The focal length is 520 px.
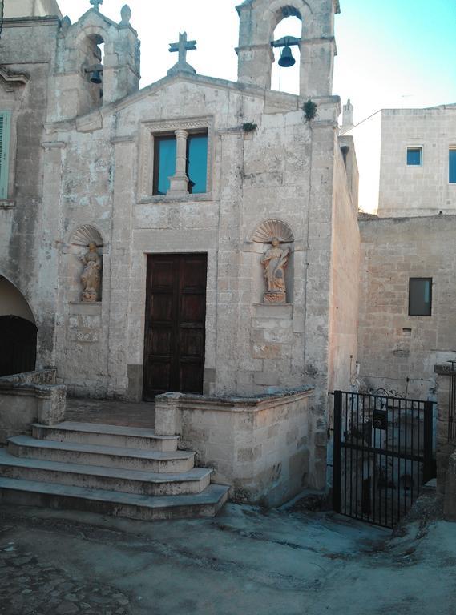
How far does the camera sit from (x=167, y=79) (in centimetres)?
984

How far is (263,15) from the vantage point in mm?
9617

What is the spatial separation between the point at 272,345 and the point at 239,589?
5097 millimetres

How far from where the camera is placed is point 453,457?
5.32 meters

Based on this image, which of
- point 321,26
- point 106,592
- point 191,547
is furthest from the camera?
point 321,26

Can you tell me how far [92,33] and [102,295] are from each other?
5394mm

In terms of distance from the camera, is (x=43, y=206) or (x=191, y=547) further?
(x=43, y=206)

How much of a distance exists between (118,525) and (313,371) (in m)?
4.28

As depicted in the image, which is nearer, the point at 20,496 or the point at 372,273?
the point at 20,496

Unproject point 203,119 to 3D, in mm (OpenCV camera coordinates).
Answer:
(-461, -3487, 9672)

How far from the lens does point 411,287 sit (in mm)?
15039

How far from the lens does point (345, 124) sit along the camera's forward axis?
28.3 meters

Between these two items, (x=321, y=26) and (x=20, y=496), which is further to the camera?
(x=321, y=26)

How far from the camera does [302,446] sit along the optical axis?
27.6ft

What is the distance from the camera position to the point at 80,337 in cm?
1014

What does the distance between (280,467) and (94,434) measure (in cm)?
267

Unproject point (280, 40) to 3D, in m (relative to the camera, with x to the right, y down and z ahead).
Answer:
(0.98, -4.94, 9.63)

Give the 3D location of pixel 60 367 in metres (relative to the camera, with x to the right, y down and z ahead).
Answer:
(-3.29, 1.17, 10.23)

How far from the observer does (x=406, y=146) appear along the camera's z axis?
2220cm

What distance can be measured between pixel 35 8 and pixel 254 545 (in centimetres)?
1703

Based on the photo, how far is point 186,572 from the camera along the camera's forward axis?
4.54 m

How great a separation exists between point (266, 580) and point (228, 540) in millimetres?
931

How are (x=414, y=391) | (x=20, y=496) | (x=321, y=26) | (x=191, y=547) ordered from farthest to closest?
1. (x=414, y=391)
2. (x=321, y=26)
3. (x=20, y=496)
4. (x=191, y=547)
